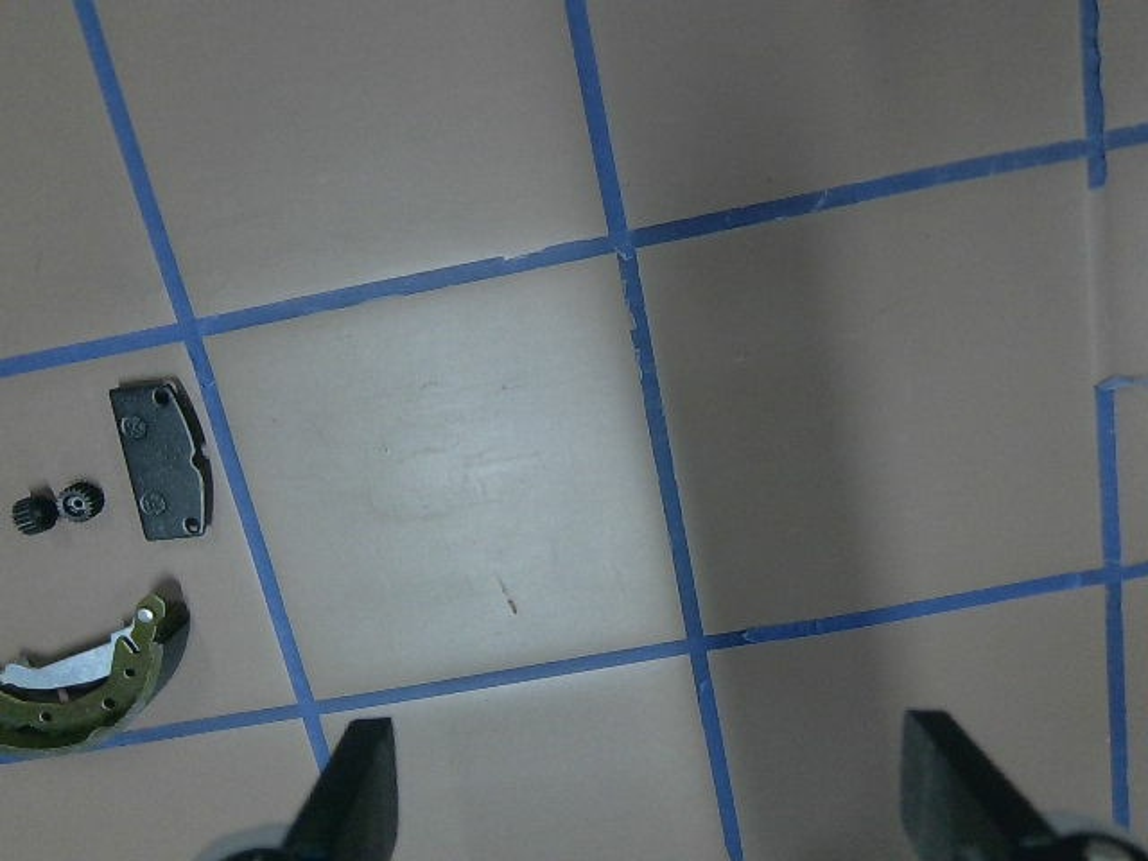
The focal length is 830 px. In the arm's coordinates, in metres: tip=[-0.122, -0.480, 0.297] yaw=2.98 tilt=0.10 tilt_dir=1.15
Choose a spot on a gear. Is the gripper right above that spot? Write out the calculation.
Gear: pixel (81, 501)
Going straight down, the gripper lands at: (618, 418)
Gap right in the picture ≈ -0.308 m
Gap up in the picture ≈ -0.040 m
Picture right, in the arm's axes = (cos(yaw), sin(yaw)) = (cos(2.98), sin(2.98)) = (-0.987, 0.161)
Picture up, in the arm's axes = (-sin(yaw), cos(yaw)) = (-0.161, -0.987)
Move = gap right × picture right + gap up × picture up = -0.308 × (-0.987, 0.161) + (-0.040) × (-0.161, -0.987) = (0.310, -0.010) m
Target = tip + move = (-0.122, -0.480) + (0.310, -0.010) = (0.188, -0.490) m
Distance to move = √(0.310² + (-0.010)²) = 0.310 m
Lined up (within 0.02 m)? 0.310 ≥ 0.02, so no
